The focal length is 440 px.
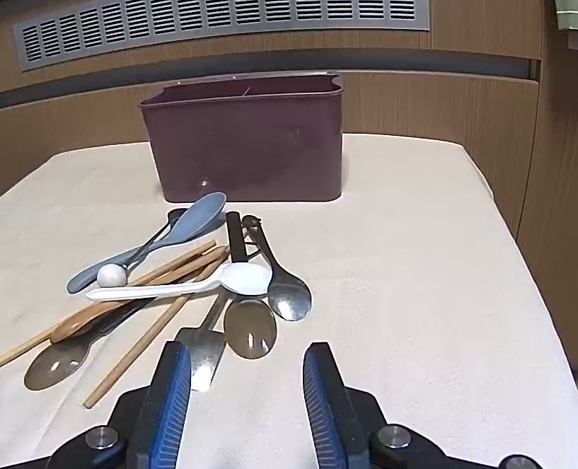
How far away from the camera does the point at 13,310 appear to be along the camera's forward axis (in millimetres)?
286

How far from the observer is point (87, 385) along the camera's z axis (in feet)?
0.741

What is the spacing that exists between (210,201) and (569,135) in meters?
0.480

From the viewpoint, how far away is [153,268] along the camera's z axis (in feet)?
1.078

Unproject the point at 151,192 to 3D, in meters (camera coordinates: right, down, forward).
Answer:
(-0.148, -0.046, 0.452)

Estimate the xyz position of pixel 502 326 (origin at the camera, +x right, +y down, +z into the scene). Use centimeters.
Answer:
(13.9, 5.8, 25.2)

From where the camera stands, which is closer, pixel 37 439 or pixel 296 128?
pixel 37 439

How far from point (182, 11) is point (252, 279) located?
1.273ft

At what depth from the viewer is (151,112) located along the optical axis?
14.76 inches

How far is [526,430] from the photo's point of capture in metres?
0.186

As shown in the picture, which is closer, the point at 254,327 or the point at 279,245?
the point at 254,327

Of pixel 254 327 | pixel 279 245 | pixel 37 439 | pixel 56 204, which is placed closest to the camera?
pixel 37 439

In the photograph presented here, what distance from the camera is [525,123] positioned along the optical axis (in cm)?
49.7

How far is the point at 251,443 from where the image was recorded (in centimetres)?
19.6

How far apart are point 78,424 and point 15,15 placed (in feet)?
2.023

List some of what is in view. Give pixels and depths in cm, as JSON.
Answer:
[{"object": "spatula blade", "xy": [201, 354], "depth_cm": 24.5}, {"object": "steel spoon", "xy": [249, 324], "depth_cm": 26.8}]

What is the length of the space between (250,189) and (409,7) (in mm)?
295

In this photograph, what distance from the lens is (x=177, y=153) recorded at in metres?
0.396
